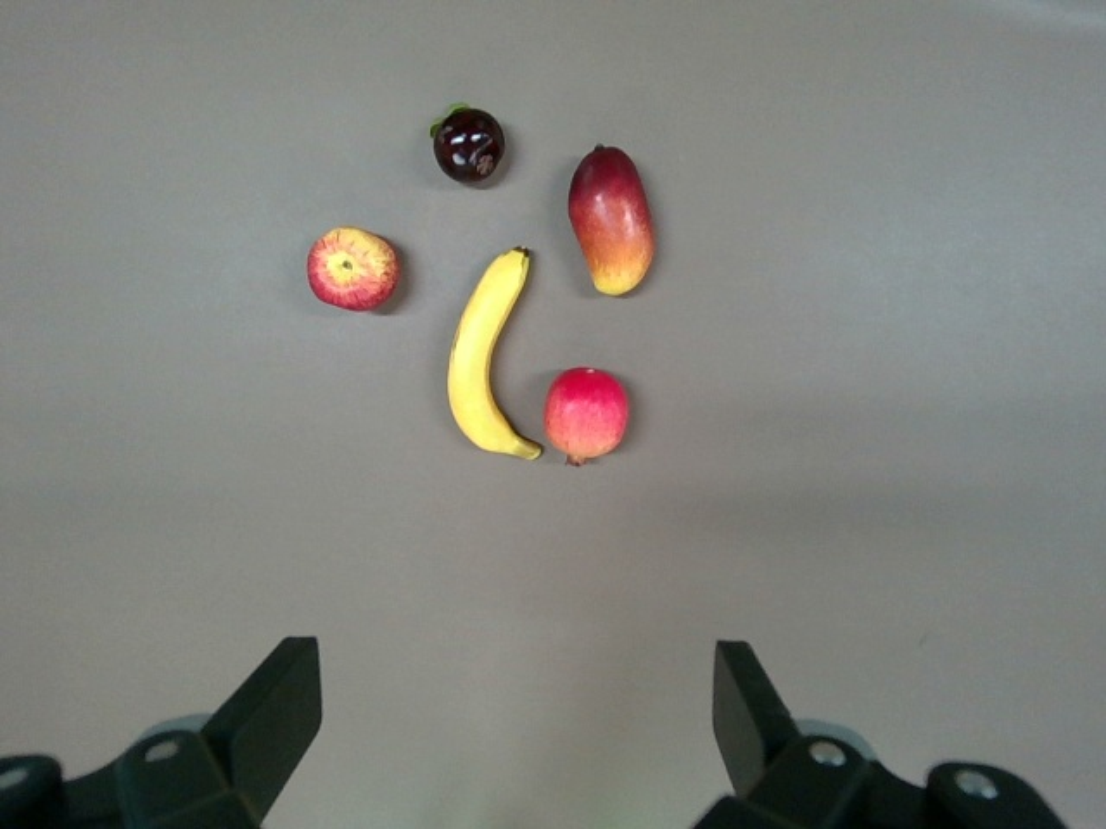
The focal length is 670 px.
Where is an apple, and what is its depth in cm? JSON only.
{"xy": [355, 270], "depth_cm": 55.8}
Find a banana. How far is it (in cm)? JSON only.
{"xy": [481, 354], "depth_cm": 59.1}
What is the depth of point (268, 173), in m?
0.611
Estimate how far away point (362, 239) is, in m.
0.556
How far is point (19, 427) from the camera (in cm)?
65.5
